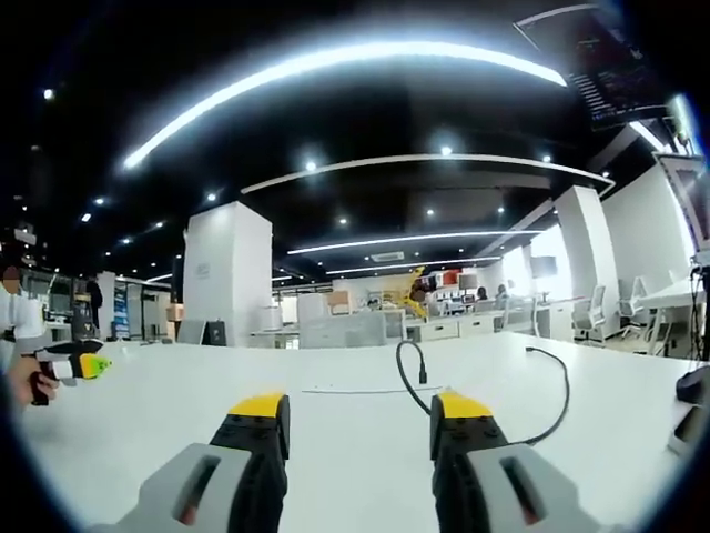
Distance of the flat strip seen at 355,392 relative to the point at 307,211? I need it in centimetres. roughly 411 cm
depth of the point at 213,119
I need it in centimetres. roughly 168 cm
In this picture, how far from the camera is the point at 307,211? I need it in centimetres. roughly 415 cm
